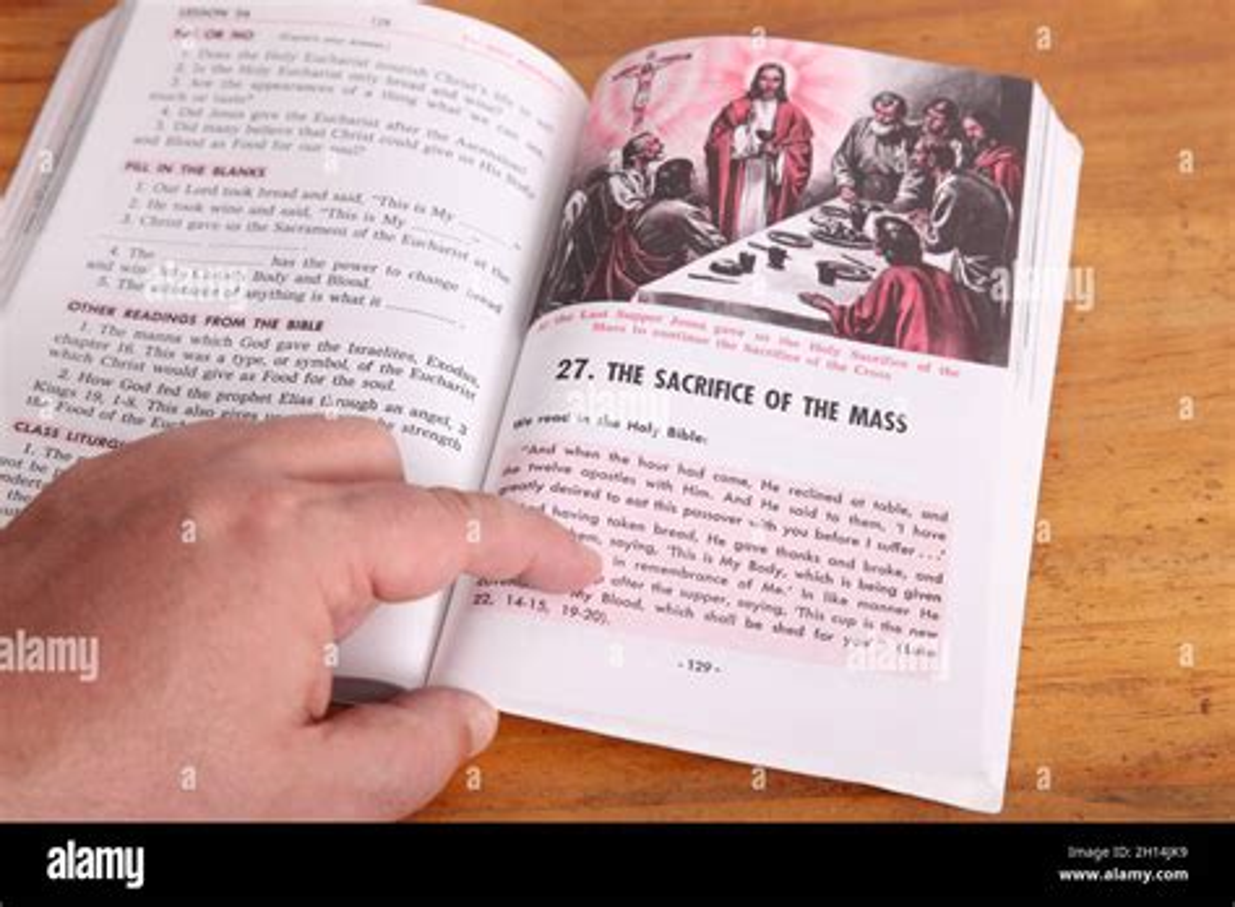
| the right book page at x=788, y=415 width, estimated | 13 cm |
